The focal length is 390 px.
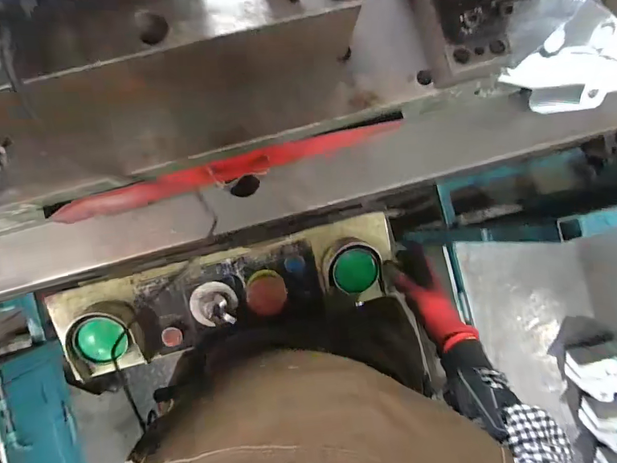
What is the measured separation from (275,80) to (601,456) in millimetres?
1294

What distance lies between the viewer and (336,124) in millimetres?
442

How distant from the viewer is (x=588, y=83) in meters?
0.522

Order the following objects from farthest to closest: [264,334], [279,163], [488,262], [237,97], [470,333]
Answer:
[488,262], [264,334], [279,163], [470,333], [237,97]

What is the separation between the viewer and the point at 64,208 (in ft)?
1.511

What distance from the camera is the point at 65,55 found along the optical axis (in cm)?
31.7

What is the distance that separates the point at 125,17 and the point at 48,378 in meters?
0.903

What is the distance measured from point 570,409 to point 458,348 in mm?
875

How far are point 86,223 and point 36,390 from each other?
1.711ft

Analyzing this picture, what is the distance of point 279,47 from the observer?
40.8 cm

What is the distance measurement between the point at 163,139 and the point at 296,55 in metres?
0.169

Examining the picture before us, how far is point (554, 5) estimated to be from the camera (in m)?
0.447

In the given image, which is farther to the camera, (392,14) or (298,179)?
(298,179)

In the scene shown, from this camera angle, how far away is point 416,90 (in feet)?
1.480

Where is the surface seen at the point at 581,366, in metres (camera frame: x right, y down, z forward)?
(0.733, 0.361, 1.043)

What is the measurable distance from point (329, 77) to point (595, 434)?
1.207 m

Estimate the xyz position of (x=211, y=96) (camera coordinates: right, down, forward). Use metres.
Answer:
(-0.104, -0.145, 0.417)

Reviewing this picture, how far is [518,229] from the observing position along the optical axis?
1.482m

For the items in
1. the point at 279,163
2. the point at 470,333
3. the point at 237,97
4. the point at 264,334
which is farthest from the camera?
the point at 264,334

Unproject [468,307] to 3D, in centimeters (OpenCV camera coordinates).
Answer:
(42.7, 20.2, 104.3)

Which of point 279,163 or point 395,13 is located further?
point 279,163

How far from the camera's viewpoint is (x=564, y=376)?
1.070m

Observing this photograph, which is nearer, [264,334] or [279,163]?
[279,163]
